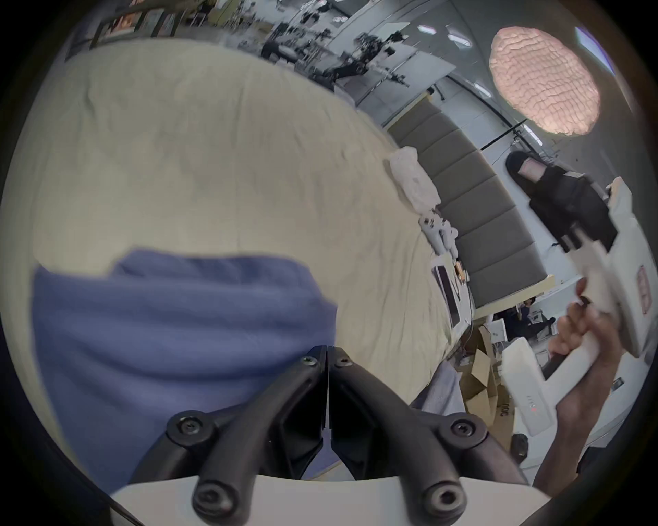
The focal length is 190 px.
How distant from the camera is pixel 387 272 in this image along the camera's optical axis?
0.300 meters

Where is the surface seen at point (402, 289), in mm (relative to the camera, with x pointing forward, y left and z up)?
(311, -124, -44)

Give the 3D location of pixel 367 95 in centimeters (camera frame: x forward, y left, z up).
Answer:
(247.6, -64.9, 288.6)

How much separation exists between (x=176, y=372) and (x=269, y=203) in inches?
7.28

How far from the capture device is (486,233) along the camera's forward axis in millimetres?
634

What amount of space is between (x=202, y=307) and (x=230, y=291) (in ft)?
0.082

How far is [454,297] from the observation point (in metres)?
0.485

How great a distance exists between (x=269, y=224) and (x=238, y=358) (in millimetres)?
133

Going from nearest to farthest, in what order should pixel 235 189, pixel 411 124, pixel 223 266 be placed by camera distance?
pixel 223 266 → pixel 235 189 → pixel 411 124

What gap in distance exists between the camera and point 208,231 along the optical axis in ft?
0.491

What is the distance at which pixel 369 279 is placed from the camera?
0.867 feet

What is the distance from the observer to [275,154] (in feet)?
0.807

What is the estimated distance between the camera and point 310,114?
1.303 ft

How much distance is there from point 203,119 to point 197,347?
0.284m

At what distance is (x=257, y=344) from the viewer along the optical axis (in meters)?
0.130

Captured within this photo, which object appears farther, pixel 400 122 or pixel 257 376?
pixel 400 122

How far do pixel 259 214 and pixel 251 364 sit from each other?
14.4 centimetres

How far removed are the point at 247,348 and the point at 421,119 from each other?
125.1cm

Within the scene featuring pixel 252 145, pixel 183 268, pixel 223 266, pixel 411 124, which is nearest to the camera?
pixel 183 268

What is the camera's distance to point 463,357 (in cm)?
148.9

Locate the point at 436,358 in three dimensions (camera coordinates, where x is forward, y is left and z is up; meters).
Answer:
(0.297, -0.197, -0.175)

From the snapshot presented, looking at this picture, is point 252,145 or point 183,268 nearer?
point 183,268

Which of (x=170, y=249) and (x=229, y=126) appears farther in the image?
(x=229, y=126)
